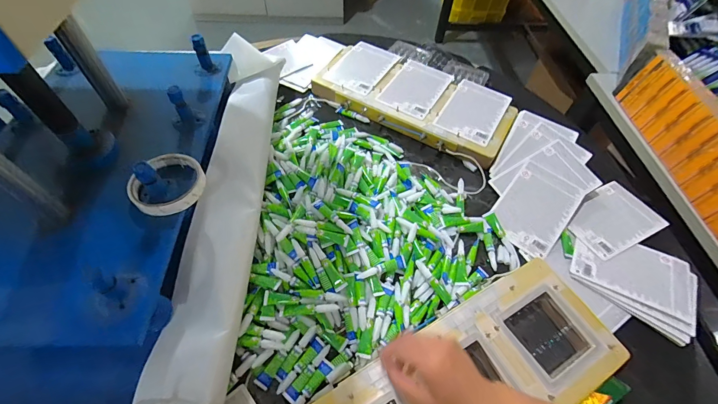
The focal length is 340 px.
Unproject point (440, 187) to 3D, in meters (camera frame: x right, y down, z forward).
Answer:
(0.151, -0.028, 0.630)

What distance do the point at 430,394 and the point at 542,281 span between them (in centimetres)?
26.6

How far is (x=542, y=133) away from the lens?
2.198 feet

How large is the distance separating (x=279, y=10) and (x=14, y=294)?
2.413 metres

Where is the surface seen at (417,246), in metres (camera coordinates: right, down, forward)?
(0.095, 0.072, 0.545)

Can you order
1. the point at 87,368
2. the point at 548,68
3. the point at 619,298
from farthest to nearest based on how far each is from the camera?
1. the point at 548,68
2. the point at 619,298
3. the point at 87,368

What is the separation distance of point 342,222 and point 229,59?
14.26 inches

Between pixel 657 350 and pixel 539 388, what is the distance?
0.224 metres

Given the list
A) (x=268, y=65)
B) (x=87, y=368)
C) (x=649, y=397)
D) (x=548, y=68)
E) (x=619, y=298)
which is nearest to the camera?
(x=87, y=368)

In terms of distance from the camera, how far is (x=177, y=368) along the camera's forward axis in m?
0.373

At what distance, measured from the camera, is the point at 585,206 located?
623 millimetres

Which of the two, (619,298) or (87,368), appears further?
(619,298)

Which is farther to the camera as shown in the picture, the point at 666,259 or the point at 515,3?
the point at 515,3

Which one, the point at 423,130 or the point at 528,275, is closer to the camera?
the point at 528,275

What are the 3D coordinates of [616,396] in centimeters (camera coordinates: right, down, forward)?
(32.1, 24.3, 42.1)

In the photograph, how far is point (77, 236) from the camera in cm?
39.5

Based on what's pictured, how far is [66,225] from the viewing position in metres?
0.400

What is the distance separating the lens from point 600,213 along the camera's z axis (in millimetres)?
607

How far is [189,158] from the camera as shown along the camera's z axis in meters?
0.452

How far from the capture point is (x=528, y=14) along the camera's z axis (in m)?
2.228

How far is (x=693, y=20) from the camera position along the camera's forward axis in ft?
2.672

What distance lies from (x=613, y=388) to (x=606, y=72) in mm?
811

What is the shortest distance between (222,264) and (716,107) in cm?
91.5
